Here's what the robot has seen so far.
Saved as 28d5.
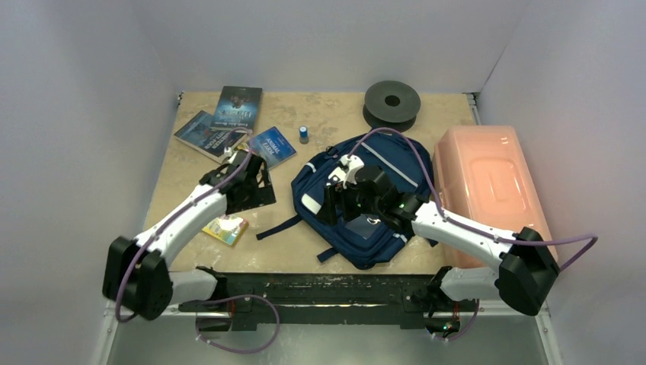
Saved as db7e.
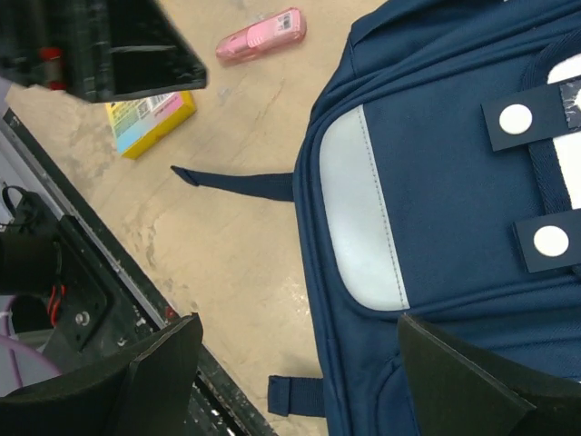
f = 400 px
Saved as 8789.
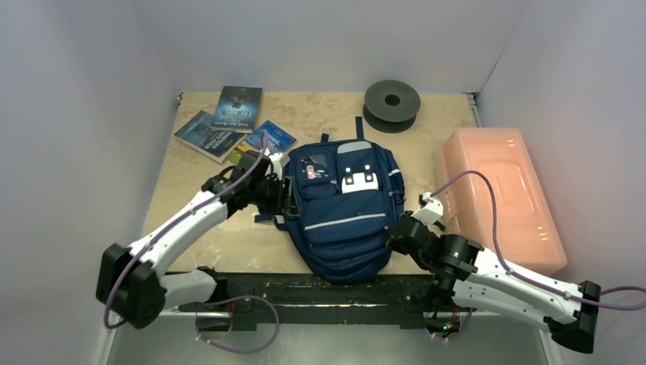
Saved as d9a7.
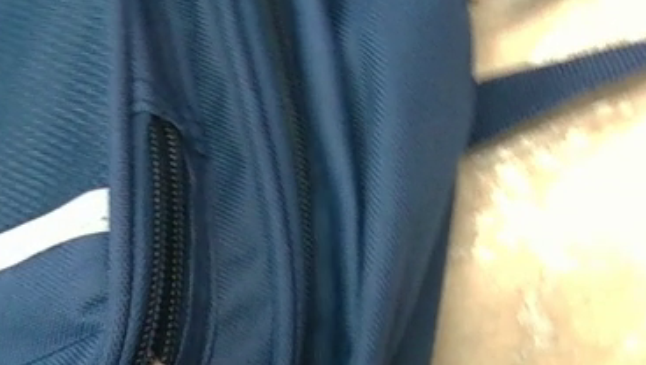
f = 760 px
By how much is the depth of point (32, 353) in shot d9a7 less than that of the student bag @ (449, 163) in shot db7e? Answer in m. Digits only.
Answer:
0.044
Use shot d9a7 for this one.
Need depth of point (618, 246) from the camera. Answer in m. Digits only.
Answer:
0.223
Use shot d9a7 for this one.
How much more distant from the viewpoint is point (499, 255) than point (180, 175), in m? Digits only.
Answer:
0.070
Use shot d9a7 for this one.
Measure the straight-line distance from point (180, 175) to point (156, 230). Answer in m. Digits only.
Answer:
0.014
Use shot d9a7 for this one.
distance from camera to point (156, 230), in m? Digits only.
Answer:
0.153
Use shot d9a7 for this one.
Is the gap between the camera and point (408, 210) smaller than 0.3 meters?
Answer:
Yes
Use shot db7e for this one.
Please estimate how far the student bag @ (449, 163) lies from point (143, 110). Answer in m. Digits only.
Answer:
0.292
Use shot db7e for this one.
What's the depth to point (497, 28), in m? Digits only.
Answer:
0.198
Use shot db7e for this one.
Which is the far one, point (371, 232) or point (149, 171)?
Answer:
point (149, 171)
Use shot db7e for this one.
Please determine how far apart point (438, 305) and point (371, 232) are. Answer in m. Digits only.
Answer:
0.050
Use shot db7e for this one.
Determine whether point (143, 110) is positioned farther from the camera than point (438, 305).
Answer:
Yes
